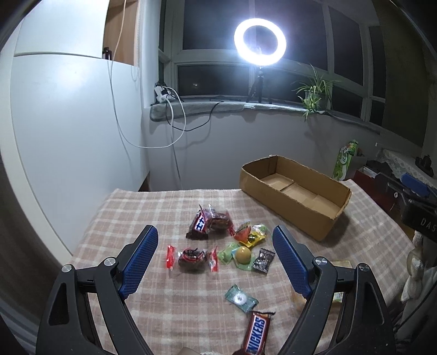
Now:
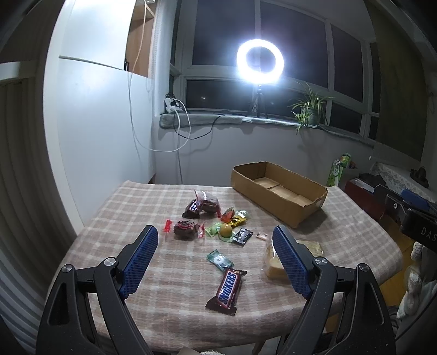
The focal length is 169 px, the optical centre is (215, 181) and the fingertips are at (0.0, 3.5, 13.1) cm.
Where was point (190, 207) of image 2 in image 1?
[195, 225]
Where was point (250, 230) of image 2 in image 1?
[271, 249]
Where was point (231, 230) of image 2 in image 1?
[250, 254]
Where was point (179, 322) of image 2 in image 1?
out of view
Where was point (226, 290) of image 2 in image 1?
[255, 340]
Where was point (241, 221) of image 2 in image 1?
[260, 239]
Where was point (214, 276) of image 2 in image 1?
[236, 320]
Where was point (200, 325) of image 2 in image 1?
out of view
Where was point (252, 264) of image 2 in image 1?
[278, 297]
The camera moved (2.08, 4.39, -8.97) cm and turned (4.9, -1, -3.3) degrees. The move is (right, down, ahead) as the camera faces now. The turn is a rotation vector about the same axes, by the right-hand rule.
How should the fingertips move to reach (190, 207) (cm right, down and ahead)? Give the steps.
Same point in image 1: (195, 225)
Lens distortion: small
With the camera's turn undone = (195, 225) rotated by (-4.9, 1, 3.3) degrees = (195, 240)
Disparity in y = 240 - 207 = 33 px
Pixels from centre = 240 - 181 = 59 px
Depth = (focal length * move down - pixels from centre * move ahead) / disparity = (169 * 4.39 - 59 * (-8.97)) / 33 = (741.91 - (-529.23)) / 33 = 1271.14 / 33 = 38.5 cm
Right of the camera ≈ -5.9 cm
Down from the camera ≈ 5.9 cm
Offset = (right, down, depth) - fingertips = (-5.9, 5.9, 38.5) - (0.0, 3.5, 13.1) = (-5.9, 2.4, 25.4) cm
Between the fingers? no
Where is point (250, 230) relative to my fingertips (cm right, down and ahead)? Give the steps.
Same point in image 1: (271, 249)
Lens distortion: too large to triangulate
Estimated depth ≈ 34.4 cm
Right of the camera ≈ 7.5 cm
Down from the camera ≈ 10.4 cm
Offset = (right, down, depth) - fingertips = (7.5, 10.4, 34.4) - (0.0, 3.5, 13.1) = (7.5, 6.9, 21.3) cm
Between the fingers? no
